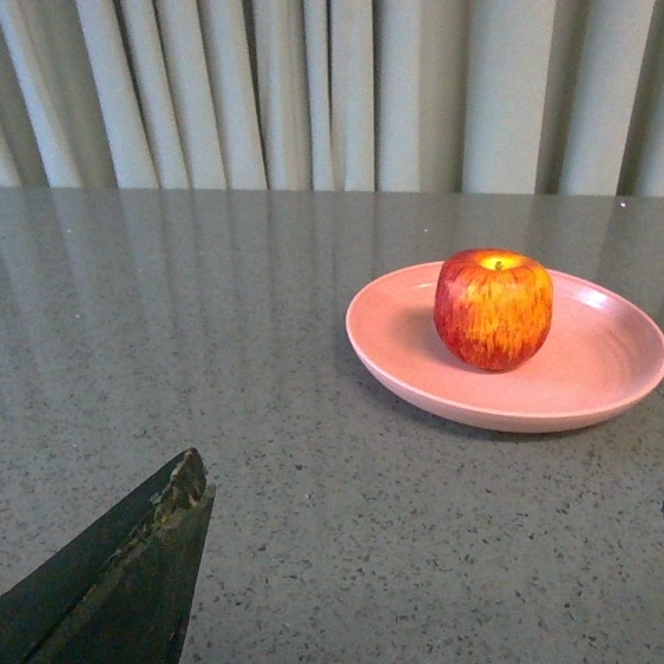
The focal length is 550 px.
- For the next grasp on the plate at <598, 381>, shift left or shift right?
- Right, judging by the image.
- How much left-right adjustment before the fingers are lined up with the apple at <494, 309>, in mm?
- From here, 56 millimeters right.
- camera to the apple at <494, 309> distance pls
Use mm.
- Depth: 300 millimeters.
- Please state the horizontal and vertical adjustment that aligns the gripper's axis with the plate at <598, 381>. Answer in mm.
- Shift 124 millimeters right and 116 millimeters down.
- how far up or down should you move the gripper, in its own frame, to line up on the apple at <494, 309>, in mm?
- You'd move 66 millimeters down.
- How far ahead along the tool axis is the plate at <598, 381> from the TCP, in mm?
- Still 195 millimeters.
